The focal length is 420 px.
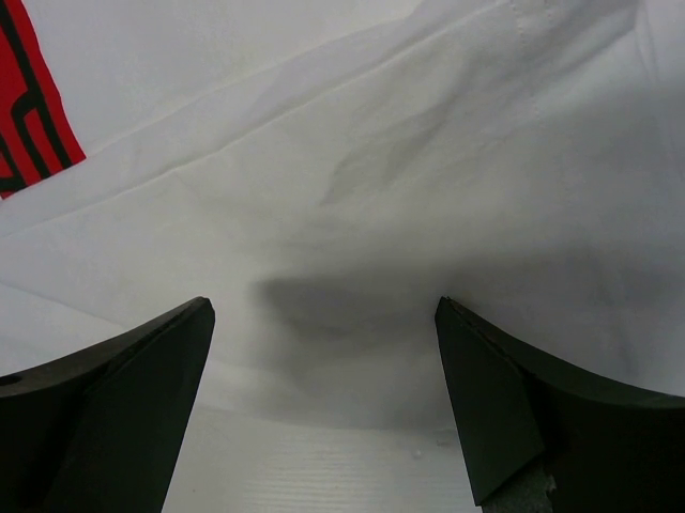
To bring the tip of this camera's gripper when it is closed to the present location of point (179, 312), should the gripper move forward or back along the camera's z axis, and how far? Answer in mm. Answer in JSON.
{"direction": "back", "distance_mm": 24}

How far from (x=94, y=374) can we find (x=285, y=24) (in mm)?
113

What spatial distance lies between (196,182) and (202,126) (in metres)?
0.02

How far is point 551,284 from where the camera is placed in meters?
0.13

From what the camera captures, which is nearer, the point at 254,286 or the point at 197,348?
the point at 197,348

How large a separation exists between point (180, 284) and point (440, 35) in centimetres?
14.6

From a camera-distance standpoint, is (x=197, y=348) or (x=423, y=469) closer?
(x=197, y=348)

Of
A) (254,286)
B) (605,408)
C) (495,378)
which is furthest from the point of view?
(254,286)

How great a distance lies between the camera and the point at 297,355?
0.599 feet

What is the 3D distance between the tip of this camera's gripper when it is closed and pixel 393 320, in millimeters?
27

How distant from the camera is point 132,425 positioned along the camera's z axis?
0.09 metres

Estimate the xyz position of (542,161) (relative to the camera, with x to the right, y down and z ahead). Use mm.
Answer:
(58, -29, 120)

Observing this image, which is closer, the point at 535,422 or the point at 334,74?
the point at 535,422

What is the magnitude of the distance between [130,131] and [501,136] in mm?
141

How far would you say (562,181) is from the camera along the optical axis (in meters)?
0.12

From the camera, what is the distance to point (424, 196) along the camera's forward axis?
136 millimetres

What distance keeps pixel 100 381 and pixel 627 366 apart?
15.0 centimetres

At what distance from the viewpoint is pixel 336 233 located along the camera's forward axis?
15.3 centimetres

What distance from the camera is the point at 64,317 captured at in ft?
0.76

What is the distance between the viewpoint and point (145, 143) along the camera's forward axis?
0.550ft

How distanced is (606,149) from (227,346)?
0.545 feet

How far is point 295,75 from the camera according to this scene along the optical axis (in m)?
0.14

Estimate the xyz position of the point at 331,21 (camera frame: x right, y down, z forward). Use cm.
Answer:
(-0.4, -7.3, 12.6)

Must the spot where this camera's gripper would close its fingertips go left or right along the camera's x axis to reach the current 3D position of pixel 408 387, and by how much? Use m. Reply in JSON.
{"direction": "right", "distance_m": 0.033}

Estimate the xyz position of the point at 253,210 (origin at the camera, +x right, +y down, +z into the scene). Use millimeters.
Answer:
(-35, -20, 162)

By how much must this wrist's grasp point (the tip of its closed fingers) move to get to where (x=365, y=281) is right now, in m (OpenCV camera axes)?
(0.015, -0.010, 0.007)

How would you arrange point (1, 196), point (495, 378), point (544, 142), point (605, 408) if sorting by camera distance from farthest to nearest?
point (1, 196)
point (544, 142)
point (495, 378)
point (605, 408)
